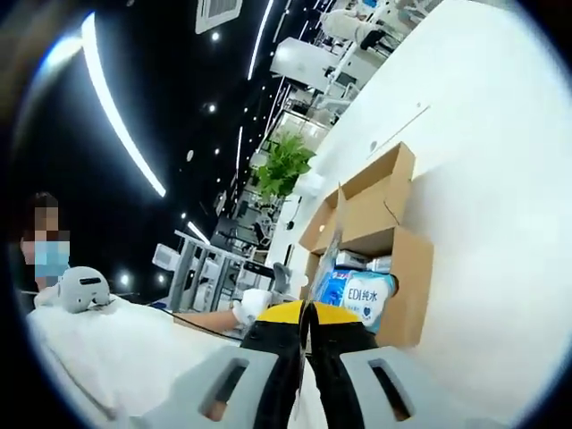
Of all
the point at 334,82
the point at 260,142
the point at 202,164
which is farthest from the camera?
the point at 260,142

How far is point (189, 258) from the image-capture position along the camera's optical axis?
2203 millimetres

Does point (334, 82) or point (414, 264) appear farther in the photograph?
point (334, 82)

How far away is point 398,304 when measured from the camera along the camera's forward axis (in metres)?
0.18

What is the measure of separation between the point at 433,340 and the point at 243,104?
529.5cm

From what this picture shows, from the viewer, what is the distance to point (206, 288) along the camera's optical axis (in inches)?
108.14

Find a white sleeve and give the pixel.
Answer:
[99, 345]

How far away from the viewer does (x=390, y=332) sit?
170 millimetres

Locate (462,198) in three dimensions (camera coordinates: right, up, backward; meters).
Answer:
(0.238, 0.030, -0.202)

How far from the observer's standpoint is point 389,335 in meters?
0.17

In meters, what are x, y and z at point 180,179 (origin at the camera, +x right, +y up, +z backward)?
(-2.163, 0.719, -2.850)

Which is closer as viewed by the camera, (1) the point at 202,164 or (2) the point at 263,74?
(1) the point at 202,164

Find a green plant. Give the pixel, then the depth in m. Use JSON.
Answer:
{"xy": [284, 164], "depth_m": 0.849}

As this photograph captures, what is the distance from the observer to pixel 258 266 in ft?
3.67

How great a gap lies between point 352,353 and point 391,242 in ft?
0.79

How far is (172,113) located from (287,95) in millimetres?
4141

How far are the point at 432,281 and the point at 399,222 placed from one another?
4.31 inches

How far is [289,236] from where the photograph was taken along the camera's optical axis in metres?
1.22

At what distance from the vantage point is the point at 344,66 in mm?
2242

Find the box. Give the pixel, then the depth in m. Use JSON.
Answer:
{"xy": [406, 268], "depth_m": 0.199}
